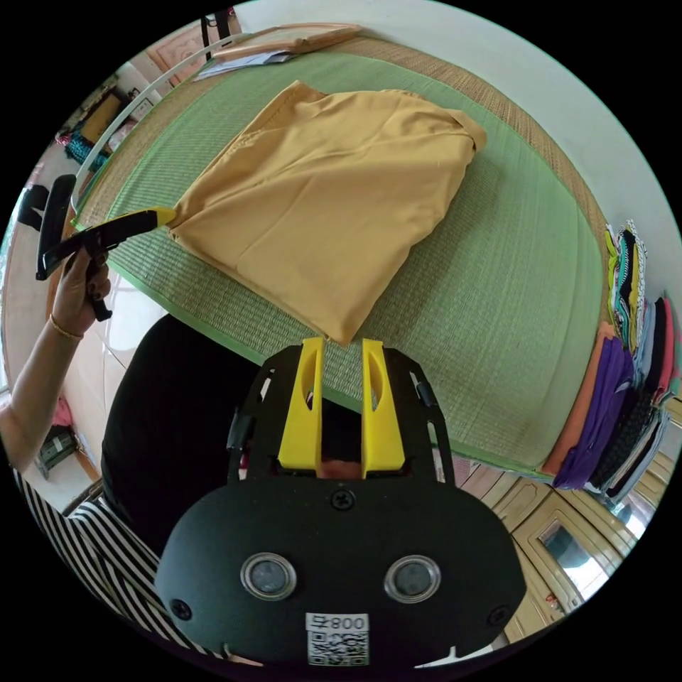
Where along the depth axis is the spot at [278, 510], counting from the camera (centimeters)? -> Roughly 4.1 cm from the viewpoint.
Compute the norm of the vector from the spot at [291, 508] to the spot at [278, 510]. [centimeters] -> I'd say 0.4 cm.
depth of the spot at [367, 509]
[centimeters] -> The depth is 4.2 cm.
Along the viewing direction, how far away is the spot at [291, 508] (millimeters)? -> 42 mm, roughly.
